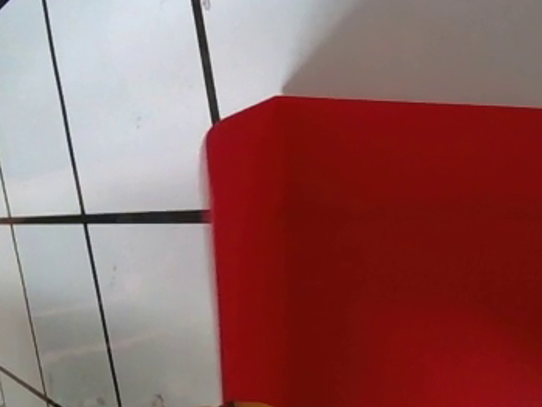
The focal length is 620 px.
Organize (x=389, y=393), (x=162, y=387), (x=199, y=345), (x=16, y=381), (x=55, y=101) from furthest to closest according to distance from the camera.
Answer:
(x=16, y=381)
(x=55, y=101)
(x=162, y=387)
(x=199, y=345)
(x=389, y=393)

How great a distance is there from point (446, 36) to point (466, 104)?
0.01 metres

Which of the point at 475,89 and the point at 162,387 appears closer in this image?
the point at 475,89

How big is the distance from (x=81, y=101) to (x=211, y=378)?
0.363ft

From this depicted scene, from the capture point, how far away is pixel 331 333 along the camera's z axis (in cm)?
13.7

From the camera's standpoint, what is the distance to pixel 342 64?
126mm

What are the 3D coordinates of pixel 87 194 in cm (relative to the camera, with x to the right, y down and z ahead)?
(-7.1, -0.3, 23.4)

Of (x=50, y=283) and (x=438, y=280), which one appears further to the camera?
(x=50, y=283)

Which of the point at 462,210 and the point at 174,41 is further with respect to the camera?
the point at 174,41

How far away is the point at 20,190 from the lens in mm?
295

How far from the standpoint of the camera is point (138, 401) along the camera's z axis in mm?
232

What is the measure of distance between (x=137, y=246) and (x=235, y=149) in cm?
8.8

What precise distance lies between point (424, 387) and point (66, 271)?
0.19 m

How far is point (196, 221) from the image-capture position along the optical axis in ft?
0.58

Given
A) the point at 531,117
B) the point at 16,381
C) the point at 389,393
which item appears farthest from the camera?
the point at 16,381

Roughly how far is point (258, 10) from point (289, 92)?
2.1 centimetres

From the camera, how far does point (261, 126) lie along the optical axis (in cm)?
13.6

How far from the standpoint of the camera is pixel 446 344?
0.379 ft

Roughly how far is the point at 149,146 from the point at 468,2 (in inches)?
4.43

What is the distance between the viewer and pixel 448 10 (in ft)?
0.35

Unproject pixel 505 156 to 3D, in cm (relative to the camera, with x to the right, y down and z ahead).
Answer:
(3.7, -0.8, 10.1)

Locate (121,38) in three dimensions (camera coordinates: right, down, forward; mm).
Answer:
(-47, -52, 191)

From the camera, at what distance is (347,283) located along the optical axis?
0.13 meters
